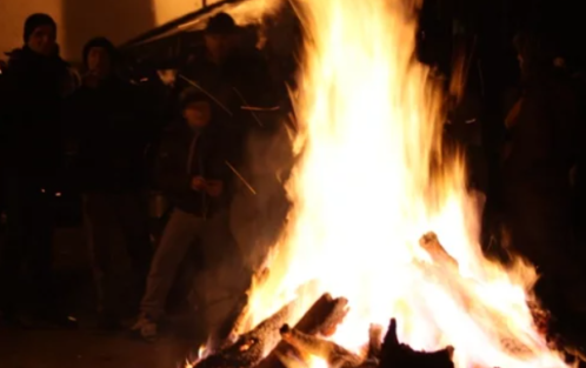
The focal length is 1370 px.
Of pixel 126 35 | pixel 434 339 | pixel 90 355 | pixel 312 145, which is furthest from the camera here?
pixel 126 35

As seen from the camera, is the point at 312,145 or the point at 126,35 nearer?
the point at 312,145

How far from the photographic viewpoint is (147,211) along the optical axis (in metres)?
10.6

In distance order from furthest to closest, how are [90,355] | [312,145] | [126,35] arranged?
[126,35]
[90,355]
[312,145]

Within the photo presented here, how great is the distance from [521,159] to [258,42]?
10.2 ft

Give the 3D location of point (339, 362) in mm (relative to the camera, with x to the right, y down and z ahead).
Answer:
(204, 785, 6004)

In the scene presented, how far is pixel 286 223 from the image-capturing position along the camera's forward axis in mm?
8325

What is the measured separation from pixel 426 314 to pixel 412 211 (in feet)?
3.32

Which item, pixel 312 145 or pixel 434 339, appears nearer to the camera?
pixel 434 339

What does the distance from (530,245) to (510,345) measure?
2.97 meters

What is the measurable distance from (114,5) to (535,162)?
49.2 ft

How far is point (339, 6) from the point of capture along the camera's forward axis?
7767 mm

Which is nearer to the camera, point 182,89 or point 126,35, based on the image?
point 182,89

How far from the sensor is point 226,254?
974cm

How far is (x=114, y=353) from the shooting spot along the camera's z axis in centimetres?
935

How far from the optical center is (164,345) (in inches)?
378

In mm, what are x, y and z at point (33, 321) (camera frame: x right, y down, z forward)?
(-1988, 1055, 10359)

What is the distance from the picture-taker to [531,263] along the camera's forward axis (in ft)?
31.5

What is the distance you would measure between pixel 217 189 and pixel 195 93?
2.34 feet

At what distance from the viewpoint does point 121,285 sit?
11.5 m

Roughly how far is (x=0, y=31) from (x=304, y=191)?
16.8 m

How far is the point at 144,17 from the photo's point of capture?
23389mm

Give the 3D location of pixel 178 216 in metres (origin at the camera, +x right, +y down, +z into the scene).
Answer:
(-0.81, 0.23, 9.64)
